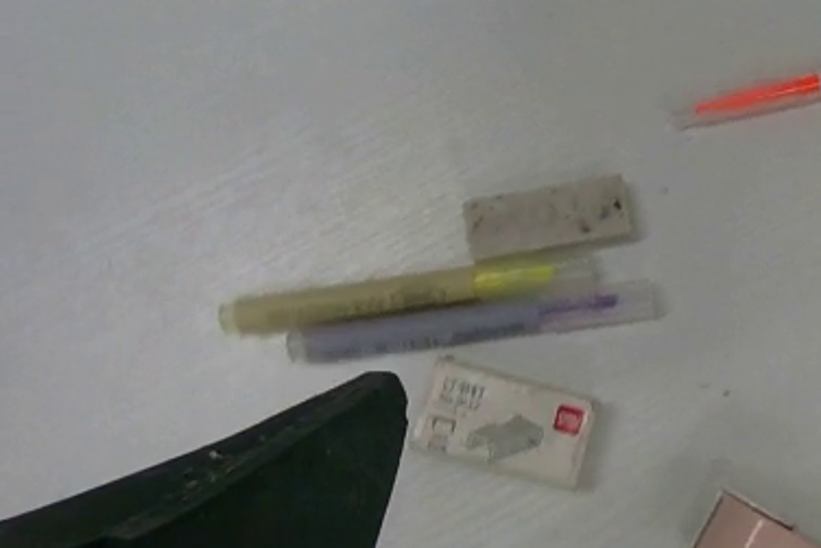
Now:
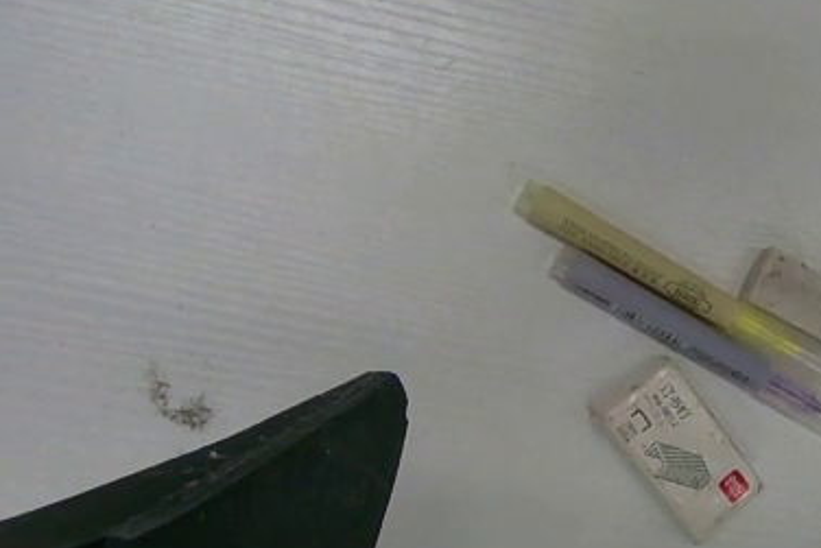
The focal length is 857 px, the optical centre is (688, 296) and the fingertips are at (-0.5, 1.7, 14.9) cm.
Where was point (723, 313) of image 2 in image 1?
[460, 287]
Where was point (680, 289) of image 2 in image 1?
[406, 296]
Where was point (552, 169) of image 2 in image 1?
[244, 282]
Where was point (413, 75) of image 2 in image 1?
[85, 292]
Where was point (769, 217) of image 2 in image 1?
[453, 181]
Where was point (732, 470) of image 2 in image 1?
[558, 408]
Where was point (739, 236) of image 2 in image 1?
[441, 214]
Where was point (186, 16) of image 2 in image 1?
out of view
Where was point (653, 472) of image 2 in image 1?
[487, 458]
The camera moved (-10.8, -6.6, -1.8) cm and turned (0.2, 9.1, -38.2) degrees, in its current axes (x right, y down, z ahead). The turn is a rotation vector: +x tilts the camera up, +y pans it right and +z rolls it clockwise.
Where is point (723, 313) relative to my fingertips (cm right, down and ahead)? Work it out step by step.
Same point in image 1: (460, 287)
Lens distortion: small
Corrected for the turn = (460, 287) rotated by (-0.2, -9.1, 38.2) degrees = (375, 98)
Disparity in x = 375 - 723 = -348 px
Pixels from centre = 375 - 688 = -313 px
Depth = (focal length * move right - pixels from centre * move ahead) / disparity = (857 * (-10.8) - (-313) * (-1.8)) / (-348) = (-9255.6 - 563.4) / (-348) = -9819 / (-348) = 28.2 cm
Right of the camera = (x - centre x) * depth / focal length = (723 - 688) * 28.2 / 857 = 1.2 cm
Down from the camera = (y - centre y) * depth / focal length = (313 - 296) * 28.2 / 857 = 0.6 cm
From the fingertips = (right, down, depth) - fingertips = (1.2, 0.6, 28.2) - (-0.5, 1.7, 14.9) = (1.7, -1.1, 13.3) cm
If I closed now, would that point be between the fingertips? no
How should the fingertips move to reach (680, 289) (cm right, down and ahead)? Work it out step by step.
Same point in image 1: (406, 296)
Lens distortion: small
Corrected for the turn = (406, 296) rotated by (-0.2, -9.1, 38.2) degrees = (321, 68)
Disparity in x = 321 - 680 = -359 px
Pixels from centre = 321 - 688 = -367 px
Depth = (focal length * move right - pixels from centre * move ahead) / disparity = (857 * (-10.8) - (-367) * (-1.8)) / (-359) = (-9255.6 - 660.6) / (-359) = -9916.2 / (-359) = 27.6 cm
Right of the camera = (x - centre x) * depth / focal length = (680 - 688) * 27.6 / 857 = -0.3 cm
Down from the camera = (y - centre y) * depth / focal length = (289 - 296) * 27.6 / 857 = -0.2 cm
From the fingertips = (right, down, depth) - fingertips = (-0.3, -0.2, 27.6) - (-0.5, 1.7, 14.9) = (0.2, -1.9, 12.7) cm
If I closed now, would that point be between the fingertips? no
